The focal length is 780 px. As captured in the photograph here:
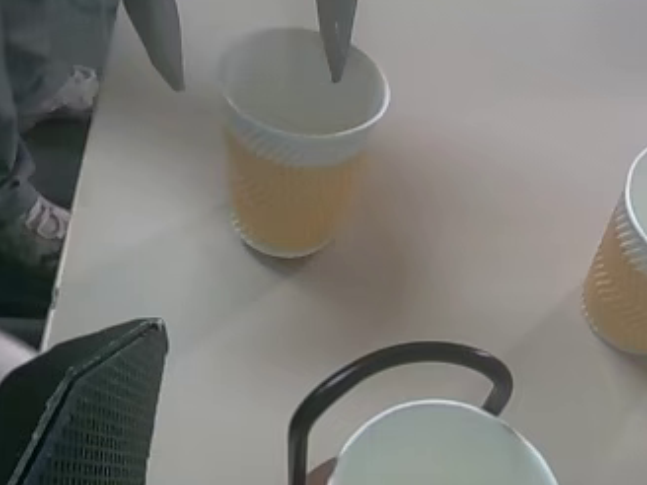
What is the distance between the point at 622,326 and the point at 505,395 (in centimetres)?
14.1

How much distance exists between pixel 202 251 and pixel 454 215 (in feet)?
0.42

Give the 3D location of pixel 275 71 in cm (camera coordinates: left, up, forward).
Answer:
(2.1, 7.3, 33.9)

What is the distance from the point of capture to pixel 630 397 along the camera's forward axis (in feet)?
1.15

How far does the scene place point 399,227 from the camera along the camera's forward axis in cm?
39.5

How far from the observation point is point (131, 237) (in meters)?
0.38

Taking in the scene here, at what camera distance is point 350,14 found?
1.057 ft

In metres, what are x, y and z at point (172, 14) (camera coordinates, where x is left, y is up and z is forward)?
(0.067, 0.102, 0.355)

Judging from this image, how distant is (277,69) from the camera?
0.34 metres

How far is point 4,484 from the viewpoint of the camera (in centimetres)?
6.4

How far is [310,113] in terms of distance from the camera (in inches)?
13.66

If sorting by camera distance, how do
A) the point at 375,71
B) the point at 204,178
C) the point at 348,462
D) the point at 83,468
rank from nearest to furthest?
1. the point at 83,468
2. the point at 348,462
3. the point at 375,71
4. the point at 204,178

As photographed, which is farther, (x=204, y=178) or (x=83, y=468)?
(x=204, y=178)

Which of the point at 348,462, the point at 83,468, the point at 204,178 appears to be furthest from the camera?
the point at 204,178

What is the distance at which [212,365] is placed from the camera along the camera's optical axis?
349 mm

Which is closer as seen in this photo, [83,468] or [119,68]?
[83,468]

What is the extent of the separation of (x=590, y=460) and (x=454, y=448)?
0.10 metres

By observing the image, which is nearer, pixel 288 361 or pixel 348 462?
pixel 348 462

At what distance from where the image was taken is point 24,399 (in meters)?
0.07

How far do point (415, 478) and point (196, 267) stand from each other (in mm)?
149

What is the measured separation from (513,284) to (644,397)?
0.262ft

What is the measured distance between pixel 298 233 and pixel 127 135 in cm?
12.4

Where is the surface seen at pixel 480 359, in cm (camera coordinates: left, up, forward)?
(-4.6, -3.5, 22.7)
